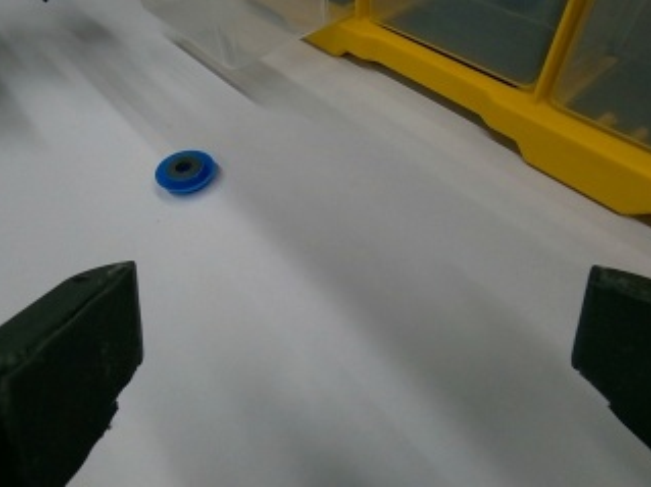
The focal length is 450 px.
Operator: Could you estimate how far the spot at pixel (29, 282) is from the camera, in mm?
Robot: Approximately 184 mm
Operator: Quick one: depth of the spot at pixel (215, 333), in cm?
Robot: Approximately 16.6 cm
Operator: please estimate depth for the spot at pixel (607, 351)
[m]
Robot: Approximately 0.083 m
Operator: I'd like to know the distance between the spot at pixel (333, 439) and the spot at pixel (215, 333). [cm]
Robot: Approximately 5.8 cm
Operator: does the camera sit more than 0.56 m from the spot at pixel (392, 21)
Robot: No
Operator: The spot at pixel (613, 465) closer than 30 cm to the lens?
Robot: Yes
